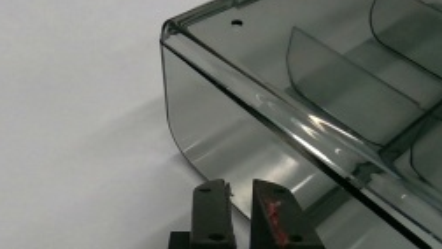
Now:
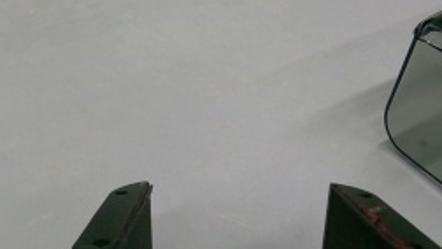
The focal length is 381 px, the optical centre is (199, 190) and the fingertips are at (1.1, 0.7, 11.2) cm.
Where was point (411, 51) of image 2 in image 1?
[163, 58]
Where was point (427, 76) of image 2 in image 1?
[189, 86]
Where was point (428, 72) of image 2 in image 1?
[191, 82]
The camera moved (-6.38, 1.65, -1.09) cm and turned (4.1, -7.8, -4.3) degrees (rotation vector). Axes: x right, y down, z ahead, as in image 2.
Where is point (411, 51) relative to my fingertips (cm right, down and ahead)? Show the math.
Match in image 1: (163, 58)
Lens distortion: small
Without the rotation = (163, 58) rotated by (-4.1, 7.8, 4.3) degrees = (224, 88)
Parallax in x = 224 − 411 = -187 px
Pixels from centre = 224 − 199 = 25 px
Depth = (focal length × move right − pixels from centre × move ahead) / parallax = (381 × (-6.38) − 25 × (-1.09)) / (-187) = (-2430.78 − (-27.25)) / (-187) = -2403.53 / (-187) = 12.9 cm
Right of the camera = (x − centre x) × depth / focal length = (411 − 199) × 12.9 / 381 = 7.2 cm
Down from the camera = (y − centre y) × depth / focal length = (51 − 190) × 12.9 / 381 = -4.7 cm
From the fingertips = (right, down, depth) − fingertips = (7.2, -4.7, 12.9) − (1.1, 0.7, 11.2) = (6.1, -5.4, 1.7) cm
Between the fingers? no
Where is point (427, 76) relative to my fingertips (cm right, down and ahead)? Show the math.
Match in image 1: (189, 86)
Lens distortion: small
Without the rotation = (189, 86) rotated by (-4.1, 7.8, 4.3) degrees = (248, 116)
Parallax in x = 248 − 427 = -179 px
Pixels from centre = 248 − 199 = 49 px
Depth = (focal length × move right − pixels from centre × move ahead) / parallax = (381 × (-6.38) − 49 × (-1.09)) / (-179) = (-2430.78 − (-53.41)) / (-179) = -2377.37 / (-179) = 13.3 cm
Right of the camera = (x − centre x) × depth / focal length = (427 − 199) × 13.3 / 381 = 8.0 cm
Down from the camera = (y − centre y) × depth / focal length = (76 − 190) × 13.3 / 381 = -4.0 cm
From the fingertips = (right, down, depth) − fingertips = (8.0, -4.0, 13.3) − (1.1, 0.7, 11.2) = (6.9, -4.7, 2.1) cm
Between the fingers? no
